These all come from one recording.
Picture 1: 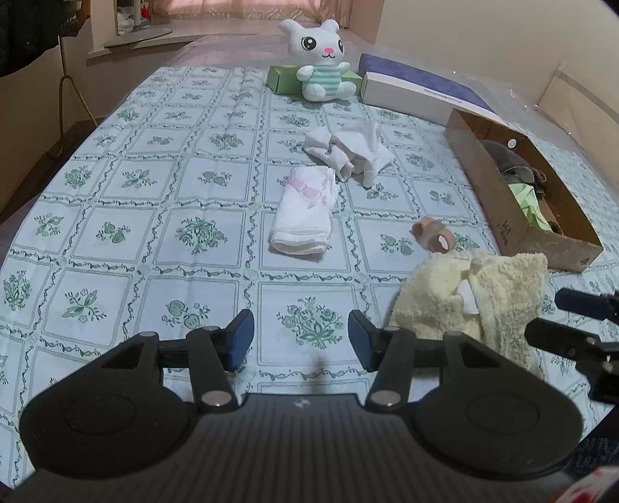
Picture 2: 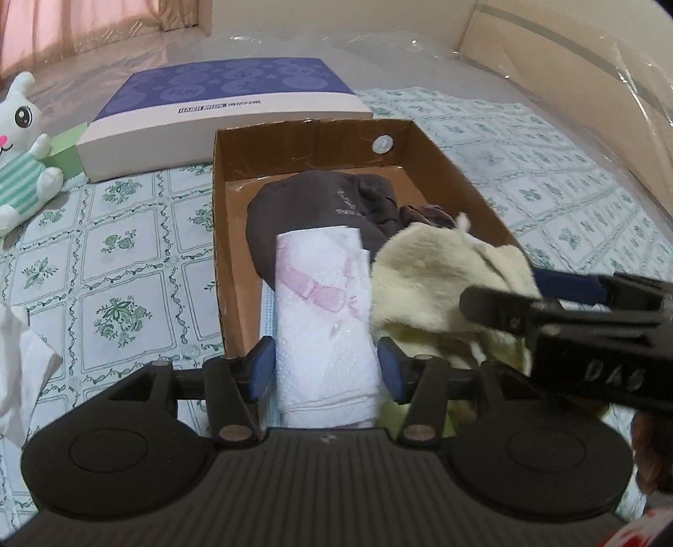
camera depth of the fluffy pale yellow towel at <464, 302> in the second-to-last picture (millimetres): 178
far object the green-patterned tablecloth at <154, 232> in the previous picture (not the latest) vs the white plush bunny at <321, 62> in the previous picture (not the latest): white plush bunny
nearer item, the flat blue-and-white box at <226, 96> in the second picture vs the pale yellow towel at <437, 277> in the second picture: pale yellow towel
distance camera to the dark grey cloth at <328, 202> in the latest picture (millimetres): 231
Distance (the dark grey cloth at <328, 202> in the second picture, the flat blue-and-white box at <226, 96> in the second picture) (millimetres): 227
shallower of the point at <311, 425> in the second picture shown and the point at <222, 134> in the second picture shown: point at <311, 425> in the second picture shown
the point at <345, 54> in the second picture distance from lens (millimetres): 751
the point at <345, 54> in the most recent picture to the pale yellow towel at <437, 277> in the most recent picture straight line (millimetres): 847
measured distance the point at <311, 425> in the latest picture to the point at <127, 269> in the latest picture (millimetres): 207
